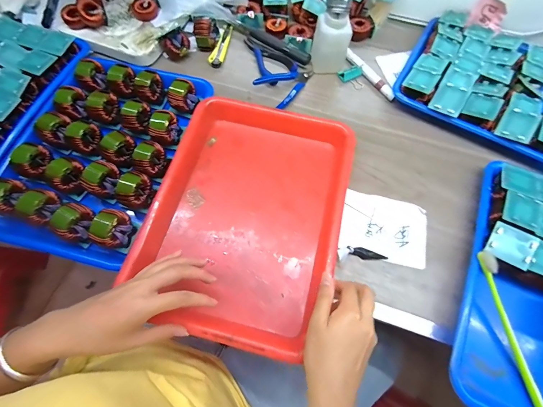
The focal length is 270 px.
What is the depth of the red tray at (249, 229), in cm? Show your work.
Opposite edges: (281, 110), (210, 340)
True size across the line of sight ≈ 34.2 cm
Size in pixels = √((281 - 210)² + (340 - 110)²) = 241 px
Distance from the camera = focal length × true size / size in pixels = 270 × 34.2 / 241 = 38.3 cm
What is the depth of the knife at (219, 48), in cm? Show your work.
Opposite edges: (232, 25), (213, 67)
True size across the line of sight ≈ 9.0 cm
Size in pixels = √((232 - 213)² + (67 - 25)²) = 46 px
Distance from the camera = focal length × true size / size in pixels = 270 × 9.0 / 46 = 52.8 cm
